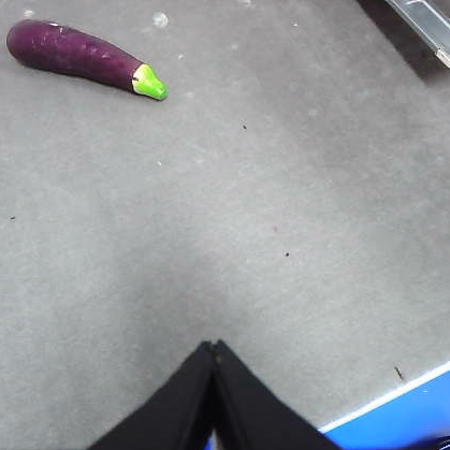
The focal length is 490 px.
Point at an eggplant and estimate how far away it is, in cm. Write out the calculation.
Location: (85, 57)
Opposite edges: (6, 35), (157, 74)
Size in the image = √((157 - 6)² + (74 - 35)²) = 156 px
Actual size ≈ 15.4 cm
Depth = focal length × actual size / size in the image = 490 × 15.4 / 156 = 48.4 cm
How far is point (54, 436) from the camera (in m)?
0.33
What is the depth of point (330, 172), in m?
0.41
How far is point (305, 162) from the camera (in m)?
0.41
